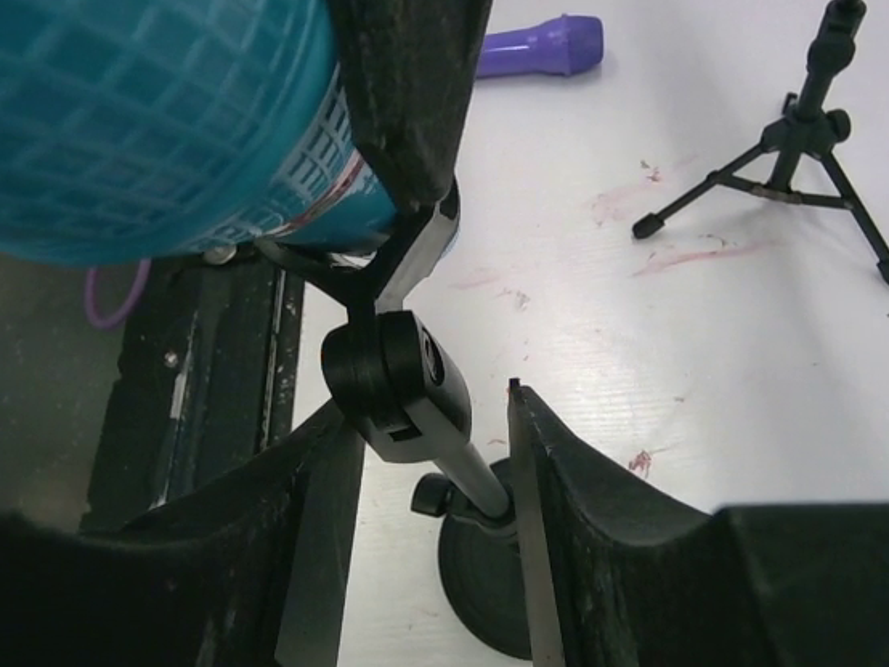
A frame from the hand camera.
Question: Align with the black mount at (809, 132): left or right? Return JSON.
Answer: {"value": "right"}

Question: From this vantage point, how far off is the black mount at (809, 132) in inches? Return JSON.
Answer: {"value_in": 15.4}

